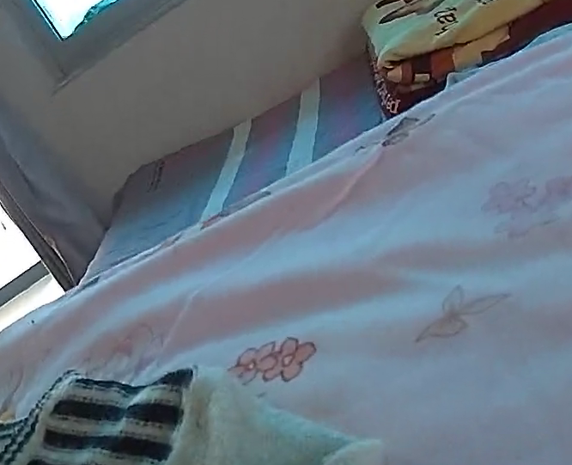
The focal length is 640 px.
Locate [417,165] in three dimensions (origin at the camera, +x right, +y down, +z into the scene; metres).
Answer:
(0.058, -0.031, 0.282)

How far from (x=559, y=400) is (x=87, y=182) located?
1.940 metres

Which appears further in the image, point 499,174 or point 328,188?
point 328,188

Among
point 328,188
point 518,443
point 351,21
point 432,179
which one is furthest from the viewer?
point 351,21

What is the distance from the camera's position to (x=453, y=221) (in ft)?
0.767

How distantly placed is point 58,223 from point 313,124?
0.893 meters

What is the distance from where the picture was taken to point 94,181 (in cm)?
194.3

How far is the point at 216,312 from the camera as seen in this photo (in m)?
0.272

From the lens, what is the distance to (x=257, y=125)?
5.463 ft

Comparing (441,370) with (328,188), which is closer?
(441,370)

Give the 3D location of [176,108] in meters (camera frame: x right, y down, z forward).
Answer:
(-0.318, -0.362, 1.817)

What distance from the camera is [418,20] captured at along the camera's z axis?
122.8cm

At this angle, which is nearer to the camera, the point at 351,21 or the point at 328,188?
the point at 328,188

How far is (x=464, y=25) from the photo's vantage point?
1.046 metres

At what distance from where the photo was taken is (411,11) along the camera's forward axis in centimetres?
133.2

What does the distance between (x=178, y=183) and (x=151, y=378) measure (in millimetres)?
1382

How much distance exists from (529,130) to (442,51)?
85.9 centimetres

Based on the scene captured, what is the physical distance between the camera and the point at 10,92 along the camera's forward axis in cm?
181.8

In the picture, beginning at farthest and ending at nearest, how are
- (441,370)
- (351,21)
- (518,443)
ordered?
(351,21), (441,370), (518,443)

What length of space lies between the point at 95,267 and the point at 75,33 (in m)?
0.792

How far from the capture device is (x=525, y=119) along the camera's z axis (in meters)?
0.264

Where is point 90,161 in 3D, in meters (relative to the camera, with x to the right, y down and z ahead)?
(-0.602, -0.233, 1.913)

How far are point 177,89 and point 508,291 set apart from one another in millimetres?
1707
